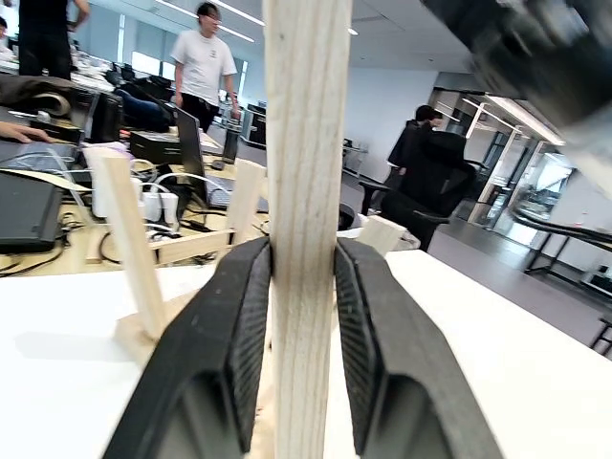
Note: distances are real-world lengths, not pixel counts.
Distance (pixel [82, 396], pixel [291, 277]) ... 32 centimetres
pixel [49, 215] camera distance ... 53 centimetres
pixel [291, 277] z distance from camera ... 10 centimetres
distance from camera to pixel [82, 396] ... 28 centimetres
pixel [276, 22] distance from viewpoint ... 8 centimetres
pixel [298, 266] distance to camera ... 10 centimetres
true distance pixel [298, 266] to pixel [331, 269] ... 1 centimetre
